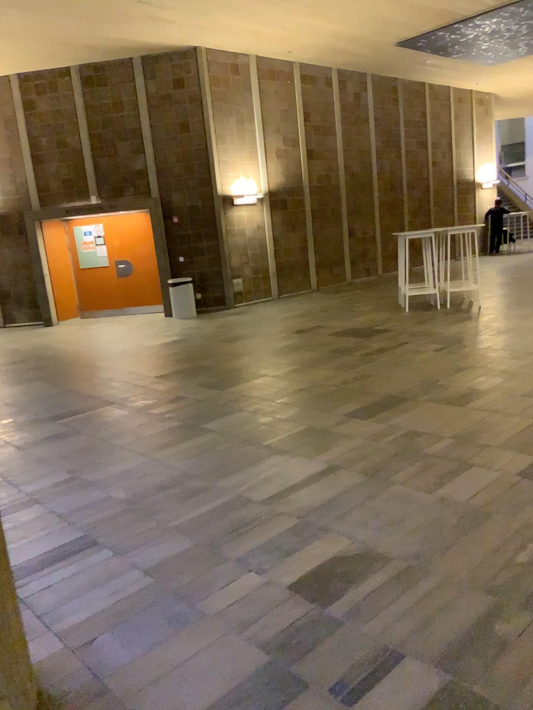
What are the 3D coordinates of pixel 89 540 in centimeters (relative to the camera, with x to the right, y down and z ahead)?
(-87, 96, 292)

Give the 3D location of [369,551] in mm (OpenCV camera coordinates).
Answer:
(454, 895, 2576)

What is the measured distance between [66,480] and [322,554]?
187 cm

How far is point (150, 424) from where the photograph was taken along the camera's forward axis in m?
4.67

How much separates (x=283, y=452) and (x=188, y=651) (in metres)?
1.88

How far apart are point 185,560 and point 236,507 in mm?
532

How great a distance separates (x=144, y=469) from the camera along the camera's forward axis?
149 inches

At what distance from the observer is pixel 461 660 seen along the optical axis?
1.90 meters

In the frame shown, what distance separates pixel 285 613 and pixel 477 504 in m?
1.19

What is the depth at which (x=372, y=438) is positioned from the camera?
3.93 meters

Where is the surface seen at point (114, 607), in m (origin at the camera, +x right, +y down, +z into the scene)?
(-0.60, 1.04, 2.35)

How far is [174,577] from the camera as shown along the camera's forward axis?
253 centimetres

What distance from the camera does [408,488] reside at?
3148 mm

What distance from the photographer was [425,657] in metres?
1.93

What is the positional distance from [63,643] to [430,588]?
1392 mm

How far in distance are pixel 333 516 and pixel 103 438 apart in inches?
85.4

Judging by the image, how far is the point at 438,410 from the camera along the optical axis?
431cm

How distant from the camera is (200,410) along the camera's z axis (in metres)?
4.91
